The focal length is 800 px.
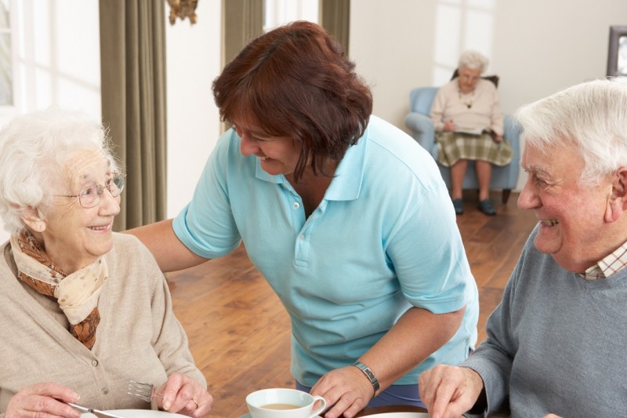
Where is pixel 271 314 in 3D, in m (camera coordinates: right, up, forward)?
(-0.22, -0.56, 4.24)

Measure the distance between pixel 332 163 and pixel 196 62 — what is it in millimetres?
3892

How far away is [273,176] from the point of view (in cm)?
171

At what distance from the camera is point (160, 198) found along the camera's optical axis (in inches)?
187

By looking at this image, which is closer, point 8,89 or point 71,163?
point 71,163

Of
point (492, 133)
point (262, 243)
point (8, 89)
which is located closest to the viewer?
point (262, 243)

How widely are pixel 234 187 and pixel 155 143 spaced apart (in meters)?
2.97

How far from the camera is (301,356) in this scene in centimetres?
193

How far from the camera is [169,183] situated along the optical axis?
518 centimetres

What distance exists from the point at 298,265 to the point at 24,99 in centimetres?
277

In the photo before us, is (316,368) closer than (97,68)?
Yes

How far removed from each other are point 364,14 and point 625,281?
746 cm

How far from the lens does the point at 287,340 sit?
3.87 meters

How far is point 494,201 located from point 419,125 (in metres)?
1.12

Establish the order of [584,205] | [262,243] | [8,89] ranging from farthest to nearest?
[8,89] > [262,243] > [584,205]

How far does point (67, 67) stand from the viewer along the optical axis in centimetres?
416

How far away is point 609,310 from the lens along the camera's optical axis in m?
1.38

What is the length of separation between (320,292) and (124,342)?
42 centimetres

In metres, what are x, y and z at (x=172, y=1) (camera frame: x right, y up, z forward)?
(-0.87, 1.28, 4.94)

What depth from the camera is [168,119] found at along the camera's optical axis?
5082mm

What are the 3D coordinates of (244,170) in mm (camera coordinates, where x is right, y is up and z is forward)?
(-152, 85, 1779)

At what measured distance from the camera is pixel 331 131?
1502 mm

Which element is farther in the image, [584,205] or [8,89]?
[8,89]
